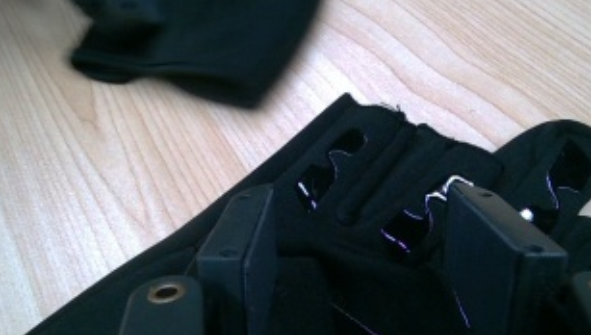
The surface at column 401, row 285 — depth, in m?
Roughly 0.108 meters.

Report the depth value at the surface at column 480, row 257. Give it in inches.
Close to 3.0 inches.

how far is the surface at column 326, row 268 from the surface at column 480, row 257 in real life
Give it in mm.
Straight line: 48 millimeters.

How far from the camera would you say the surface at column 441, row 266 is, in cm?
Roughly 10.4 centimeters from the viewpoint.

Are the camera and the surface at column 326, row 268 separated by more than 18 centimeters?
No.

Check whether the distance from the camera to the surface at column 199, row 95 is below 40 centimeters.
Yes.

